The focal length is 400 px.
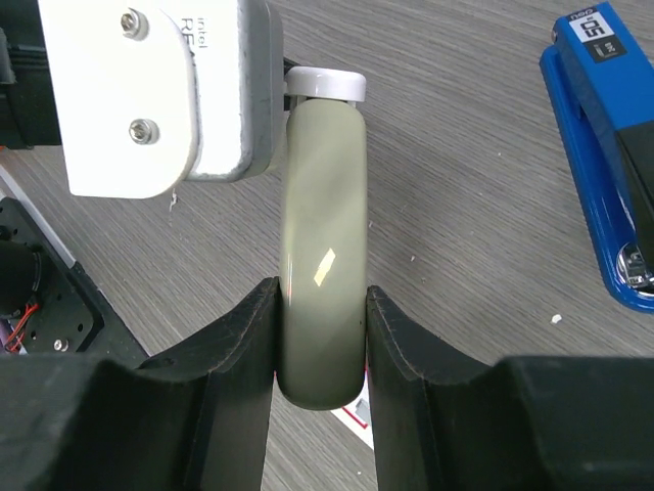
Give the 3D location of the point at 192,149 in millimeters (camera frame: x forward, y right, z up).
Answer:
(82, -28, 19)

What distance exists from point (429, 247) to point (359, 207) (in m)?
0.11

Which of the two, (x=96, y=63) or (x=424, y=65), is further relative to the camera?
(x=424, y=65)

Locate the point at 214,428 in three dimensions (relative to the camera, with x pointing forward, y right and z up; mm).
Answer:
(64, -19, -30)

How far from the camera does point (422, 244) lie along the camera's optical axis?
0.774 feet

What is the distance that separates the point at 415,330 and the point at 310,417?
0.546ft

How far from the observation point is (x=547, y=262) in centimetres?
20.9

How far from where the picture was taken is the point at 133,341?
0.30 m

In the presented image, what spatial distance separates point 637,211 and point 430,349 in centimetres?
12.6

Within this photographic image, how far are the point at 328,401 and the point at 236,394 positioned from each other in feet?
0.16

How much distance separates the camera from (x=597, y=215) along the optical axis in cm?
19.7

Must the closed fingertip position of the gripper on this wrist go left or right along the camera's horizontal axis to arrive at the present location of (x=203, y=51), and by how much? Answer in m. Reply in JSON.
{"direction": "left", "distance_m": 0.022}

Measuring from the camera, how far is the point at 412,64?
0.867 ft

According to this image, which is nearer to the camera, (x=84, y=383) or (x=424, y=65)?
(x=84, y=383)

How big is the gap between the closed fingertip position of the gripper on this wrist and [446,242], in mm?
110

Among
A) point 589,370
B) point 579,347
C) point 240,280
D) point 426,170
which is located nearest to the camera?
point 589,370

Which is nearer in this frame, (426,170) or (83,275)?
(426,170)

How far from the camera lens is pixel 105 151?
8.4 cm

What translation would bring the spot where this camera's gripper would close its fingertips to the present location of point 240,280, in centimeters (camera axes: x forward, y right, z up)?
(12.9, -5.8, -0.7)

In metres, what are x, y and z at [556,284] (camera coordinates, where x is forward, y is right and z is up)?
(0.205, 0.118, -0.021)

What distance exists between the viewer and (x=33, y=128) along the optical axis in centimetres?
13.8

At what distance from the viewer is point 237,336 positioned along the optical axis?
0.09 meters

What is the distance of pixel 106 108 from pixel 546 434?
0.09 metres

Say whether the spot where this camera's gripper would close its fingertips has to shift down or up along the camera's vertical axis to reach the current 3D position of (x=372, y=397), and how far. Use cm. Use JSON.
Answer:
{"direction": "down", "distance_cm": 2.7}

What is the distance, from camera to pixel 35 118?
0.444 ft

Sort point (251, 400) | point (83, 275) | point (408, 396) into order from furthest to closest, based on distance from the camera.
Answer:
point (83, 275) > point (251, 400) > point (408, 396)

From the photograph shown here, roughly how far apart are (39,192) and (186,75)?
16.06 inches
